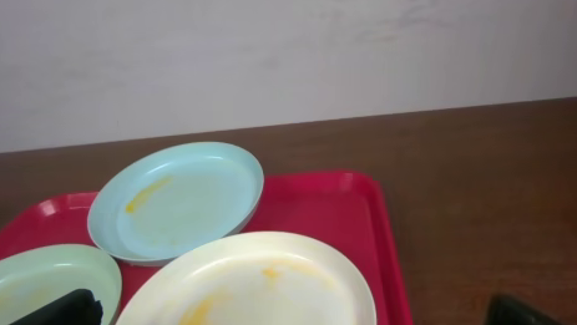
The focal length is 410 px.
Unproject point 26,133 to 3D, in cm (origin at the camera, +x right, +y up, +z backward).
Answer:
(-44.3, 4.9, -68.0)

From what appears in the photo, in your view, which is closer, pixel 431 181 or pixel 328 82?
pixel 431 181

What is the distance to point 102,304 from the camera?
33.6 centimetres

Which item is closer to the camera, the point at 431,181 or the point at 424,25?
the point at 431,181

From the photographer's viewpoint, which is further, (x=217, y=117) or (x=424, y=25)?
(x=217, y=117)

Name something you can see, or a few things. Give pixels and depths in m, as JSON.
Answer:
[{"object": "cream plate", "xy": [244, 316], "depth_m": 0.306}, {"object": "red tray", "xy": [374, 208], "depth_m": 0.398}]

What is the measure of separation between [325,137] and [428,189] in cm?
18.6

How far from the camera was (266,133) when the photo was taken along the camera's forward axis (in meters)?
0.615

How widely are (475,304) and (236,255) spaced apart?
0.193 meters

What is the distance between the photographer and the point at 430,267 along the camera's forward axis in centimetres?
33.5

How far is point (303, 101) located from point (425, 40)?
193 millimetres

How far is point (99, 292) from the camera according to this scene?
1.148 ft

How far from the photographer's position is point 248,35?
0.576 m

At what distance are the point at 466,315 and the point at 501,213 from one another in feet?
0.439

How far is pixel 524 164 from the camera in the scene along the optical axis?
0.449 m

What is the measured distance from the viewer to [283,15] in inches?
22.03

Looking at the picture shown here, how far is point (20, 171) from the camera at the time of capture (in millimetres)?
617

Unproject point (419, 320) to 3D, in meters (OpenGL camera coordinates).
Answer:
(0.095, -0.115, -0.291)
